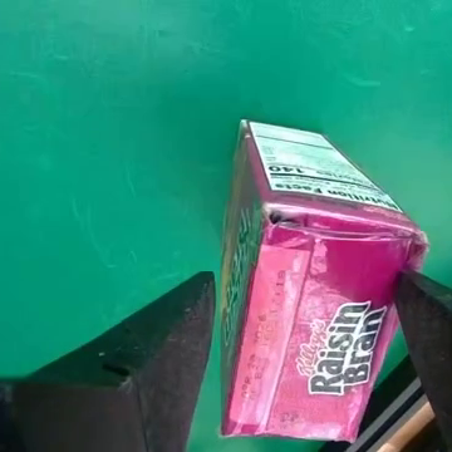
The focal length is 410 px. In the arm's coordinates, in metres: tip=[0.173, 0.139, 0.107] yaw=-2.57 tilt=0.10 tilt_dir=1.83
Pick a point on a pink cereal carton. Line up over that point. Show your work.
Pink cereal carton: pixel (312, 283)
Spot straight below the gripper: (316, 294)
Offset right in the image: about -0.001 m
Offset up in the image: about 0.008 m
Image right, in the arm's axes = (cos(yaw), sin(yaw)) = (cos(-2.57), sin(-2.57)) = (-0.841, -0.541)
Image up, in the arm's axes = (-sin(yaw), cos(yaw)) = (0.541, -0.841)
Move = offset right * image right + offset up * image up = -0.001 * (-0.841, -0.541) + 0.008 * (0.541, -0.841) = (0.005, -0.006) m
Goal = tip + move = (0.173, 0.139) + (0.005, -0.006) = (0.178, 0.133) m
Length of the move = sqrt(0.005^2 + (-0.006)^2) = 0.008 m
Lined up to begin with (within 0.02 m)? 0.008 < 0.02, so yes
